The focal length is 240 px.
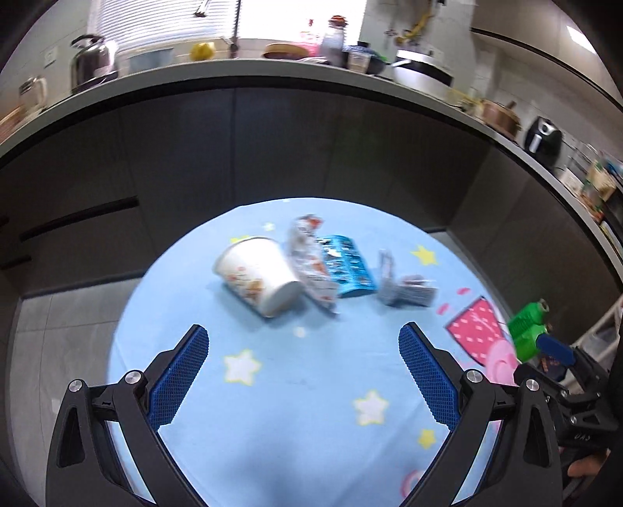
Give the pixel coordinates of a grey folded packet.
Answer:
(406, 290)

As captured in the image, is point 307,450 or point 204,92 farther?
point 204,92

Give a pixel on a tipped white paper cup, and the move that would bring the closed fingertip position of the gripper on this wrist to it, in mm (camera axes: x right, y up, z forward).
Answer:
(259, 279), offset (-45, 18, 102)

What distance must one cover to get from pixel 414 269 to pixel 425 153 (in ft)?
2.721

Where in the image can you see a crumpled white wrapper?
[312, 265]

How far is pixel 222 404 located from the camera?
7.29 inches

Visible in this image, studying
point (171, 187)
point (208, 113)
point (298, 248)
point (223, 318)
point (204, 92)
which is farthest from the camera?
point (171, 187)

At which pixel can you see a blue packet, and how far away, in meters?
[348, 265], 0.312 meters

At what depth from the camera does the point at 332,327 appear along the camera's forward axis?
262 mm

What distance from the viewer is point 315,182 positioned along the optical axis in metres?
0.845

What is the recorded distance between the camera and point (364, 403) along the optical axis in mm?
206

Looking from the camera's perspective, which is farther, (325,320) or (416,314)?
(416,314)

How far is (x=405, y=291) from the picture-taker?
0.279 metres

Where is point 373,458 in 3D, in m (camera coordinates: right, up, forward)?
(0.065, -0.187, 0.165)

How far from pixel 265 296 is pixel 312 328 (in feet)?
0.225

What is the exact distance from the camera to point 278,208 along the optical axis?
389 millimetres

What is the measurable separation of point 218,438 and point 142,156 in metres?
0.722

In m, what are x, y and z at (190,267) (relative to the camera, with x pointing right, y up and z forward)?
(-0.148, -0.006, 0.284)

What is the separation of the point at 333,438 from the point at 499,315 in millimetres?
339

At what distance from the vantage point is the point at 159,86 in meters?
0.410

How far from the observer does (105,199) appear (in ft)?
1.837
